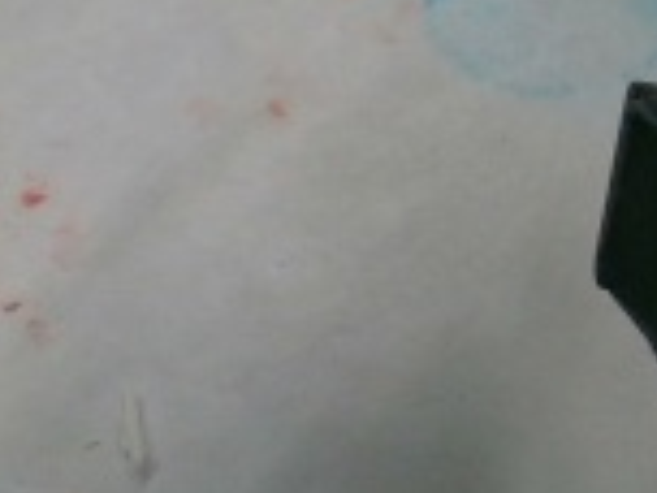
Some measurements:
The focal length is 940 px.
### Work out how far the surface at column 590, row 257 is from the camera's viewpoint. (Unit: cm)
14.2 centimetres

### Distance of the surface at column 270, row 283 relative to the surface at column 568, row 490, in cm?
5.2 centimetres

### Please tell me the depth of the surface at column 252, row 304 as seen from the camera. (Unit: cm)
14.6 centimetres

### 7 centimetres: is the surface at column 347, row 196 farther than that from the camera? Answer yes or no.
yes

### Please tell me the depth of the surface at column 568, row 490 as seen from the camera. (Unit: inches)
5.0 inches

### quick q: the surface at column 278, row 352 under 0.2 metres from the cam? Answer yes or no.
yes

